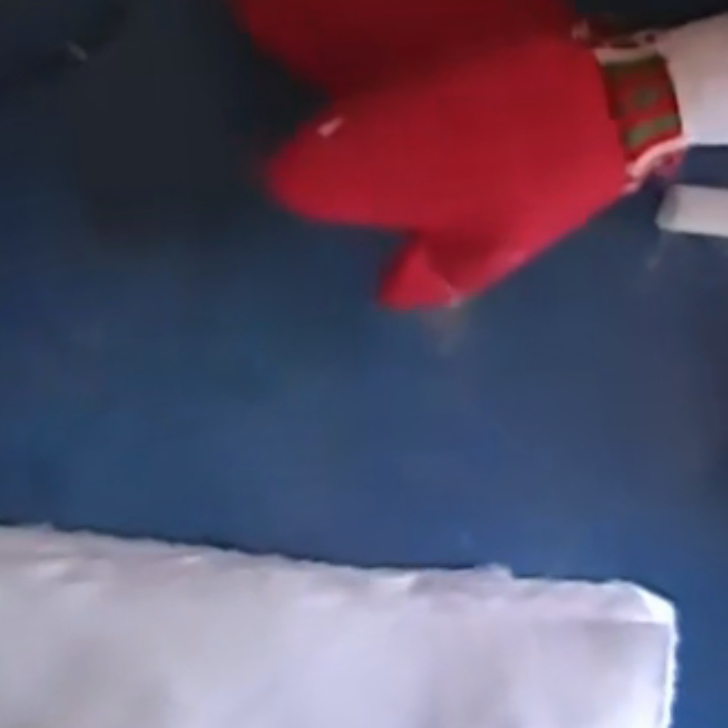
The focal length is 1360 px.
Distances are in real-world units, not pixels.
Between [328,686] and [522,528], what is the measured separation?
0.10m

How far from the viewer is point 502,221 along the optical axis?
378mm

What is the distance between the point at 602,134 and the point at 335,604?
0.15 m

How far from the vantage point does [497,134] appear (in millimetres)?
362

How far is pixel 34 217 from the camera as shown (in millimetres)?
423

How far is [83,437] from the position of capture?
1.439ft

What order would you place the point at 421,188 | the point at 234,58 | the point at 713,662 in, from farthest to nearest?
the point at 713,662, the point at 234,58, the point at 421,188

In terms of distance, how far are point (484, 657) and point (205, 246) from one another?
152 mm

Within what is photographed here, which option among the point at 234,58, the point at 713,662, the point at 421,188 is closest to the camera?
the point at 421,188

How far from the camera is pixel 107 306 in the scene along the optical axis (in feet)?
1.42

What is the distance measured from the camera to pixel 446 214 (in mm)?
373

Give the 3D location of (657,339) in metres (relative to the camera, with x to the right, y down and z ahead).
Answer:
(0.098, -0.008, 0.447)

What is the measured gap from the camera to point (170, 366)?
43.6cm

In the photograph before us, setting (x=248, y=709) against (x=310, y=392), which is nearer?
(x=248, y=709)

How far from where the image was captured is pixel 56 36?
1.348ft

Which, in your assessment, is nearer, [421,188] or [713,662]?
[421,188]

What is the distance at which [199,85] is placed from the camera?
420 mm

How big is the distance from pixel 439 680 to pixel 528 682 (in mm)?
26

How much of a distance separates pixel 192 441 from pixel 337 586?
0.08 m

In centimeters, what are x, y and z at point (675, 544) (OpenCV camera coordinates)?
(10.7, 6.2, 46.5)

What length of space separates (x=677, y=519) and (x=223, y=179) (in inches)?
7.54

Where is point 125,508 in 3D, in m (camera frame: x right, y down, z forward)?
(-0.076, 0.046, 0.443)

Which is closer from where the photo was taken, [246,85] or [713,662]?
[246,85]
